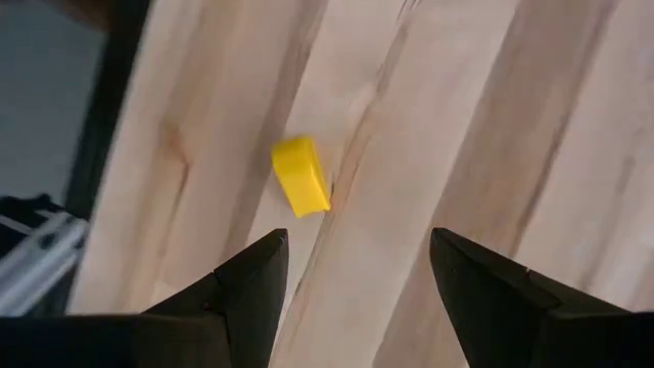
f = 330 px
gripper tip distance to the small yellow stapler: 6.2 cm.
